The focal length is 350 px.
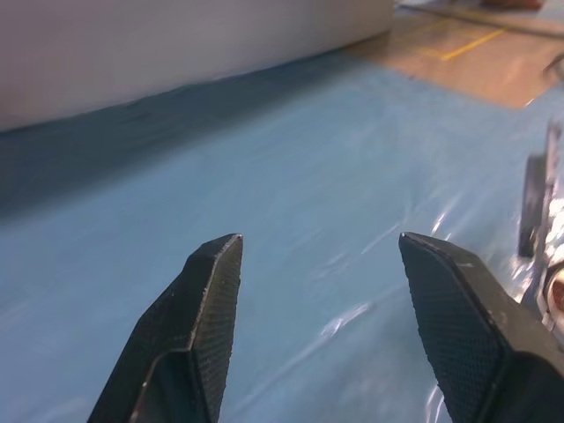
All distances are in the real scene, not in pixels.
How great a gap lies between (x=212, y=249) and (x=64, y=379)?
0.172 metres

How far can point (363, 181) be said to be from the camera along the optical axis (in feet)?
1.046

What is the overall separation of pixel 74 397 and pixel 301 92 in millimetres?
407

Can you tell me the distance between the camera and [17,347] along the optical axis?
0.208 m

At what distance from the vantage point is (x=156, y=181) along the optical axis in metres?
0.327

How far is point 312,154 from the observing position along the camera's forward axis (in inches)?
13.82

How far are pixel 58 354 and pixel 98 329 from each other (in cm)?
2.4

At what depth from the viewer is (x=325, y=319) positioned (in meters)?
0.218

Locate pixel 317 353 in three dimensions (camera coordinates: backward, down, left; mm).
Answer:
(-201, 82, -20)

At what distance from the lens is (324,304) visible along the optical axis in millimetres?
226

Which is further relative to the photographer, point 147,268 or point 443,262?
point 147,268

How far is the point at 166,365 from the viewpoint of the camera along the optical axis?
6.1 cm

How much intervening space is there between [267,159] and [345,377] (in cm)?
21.8

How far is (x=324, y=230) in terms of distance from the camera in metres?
0.274

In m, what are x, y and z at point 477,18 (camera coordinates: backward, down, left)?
(-0.760, -0.434, -0.431)

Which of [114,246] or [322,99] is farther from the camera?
[322,99]

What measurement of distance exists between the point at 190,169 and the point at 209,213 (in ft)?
0.235

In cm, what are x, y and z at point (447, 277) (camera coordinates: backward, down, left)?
(-7.6, 1.4, -3.6)

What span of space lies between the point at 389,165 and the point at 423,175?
33mm

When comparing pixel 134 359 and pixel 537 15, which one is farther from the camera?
pixel 537 15

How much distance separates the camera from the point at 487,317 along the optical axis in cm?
6.3

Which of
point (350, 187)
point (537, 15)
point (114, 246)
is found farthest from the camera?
point (537, 15)

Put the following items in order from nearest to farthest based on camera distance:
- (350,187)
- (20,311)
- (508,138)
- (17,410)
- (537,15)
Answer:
(17,410) < (20,311) < (350,187) < (508,138) < (537,15)
